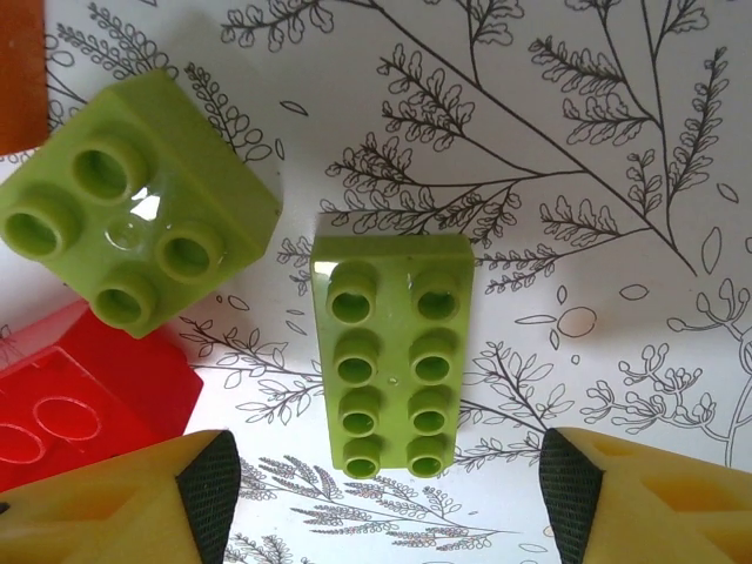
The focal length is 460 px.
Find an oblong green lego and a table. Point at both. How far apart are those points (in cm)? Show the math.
Oblong green lego: at (388, 356), depth ~ 9.8 cm
Table: at (611, 234), depth ~ 9.4 cm
Offset in the image plane ~ 5.3 cm
Depth offset = 9.8 - 9.4 = 0.4 cm
Distance = sqrt(offset in the image plane**2 + depth offset**2) = sqrt(5.3**2 + 0.4**2) = 5.3 cm
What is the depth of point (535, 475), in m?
0.137
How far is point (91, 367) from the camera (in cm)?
8.3
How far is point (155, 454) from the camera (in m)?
0.078
